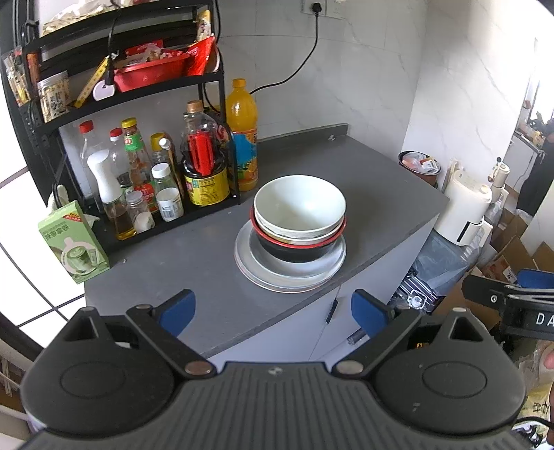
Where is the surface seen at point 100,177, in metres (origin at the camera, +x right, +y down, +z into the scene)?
(-0.337, -0.100, 0.407)

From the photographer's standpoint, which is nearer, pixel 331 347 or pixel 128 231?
pixel 128 231

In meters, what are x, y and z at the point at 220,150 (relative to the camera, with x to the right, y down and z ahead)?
(-0.120, -0.173, 0.539)

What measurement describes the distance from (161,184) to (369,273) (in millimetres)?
519

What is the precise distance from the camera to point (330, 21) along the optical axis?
0.628 metres

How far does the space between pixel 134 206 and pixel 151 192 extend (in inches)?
2.38

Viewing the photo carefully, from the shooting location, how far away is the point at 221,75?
434 mm

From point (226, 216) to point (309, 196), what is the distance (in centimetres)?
20.8

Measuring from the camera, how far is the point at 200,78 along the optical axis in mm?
414

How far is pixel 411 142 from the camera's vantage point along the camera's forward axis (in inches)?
49.51

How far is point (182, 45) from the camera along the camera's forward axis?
464 mm

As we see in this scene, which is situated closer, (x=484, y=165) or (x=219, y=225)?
(x=219, y=225)

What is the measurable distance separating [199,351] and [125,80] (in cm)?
49.7

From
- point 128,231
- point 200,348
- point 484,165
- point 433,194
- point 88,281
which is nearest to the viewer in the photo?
point 200,348

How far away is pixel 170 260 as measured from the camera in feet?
1.602

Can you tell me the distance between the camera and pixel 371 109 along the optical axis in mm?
991

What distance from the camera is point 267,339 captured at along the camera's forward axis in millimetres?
470

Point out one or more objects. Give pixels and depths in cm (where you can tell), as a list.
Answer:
- plates (288, 270): 42.6 cm
- orange drink bottle (242, 138): 55.6 cm
- black cable (306, 59)
- white bowl (300, 206): 49.2 cm
- green carton (73, 243): 37.4 cm
- black rack (151, 90): 37.8 cm
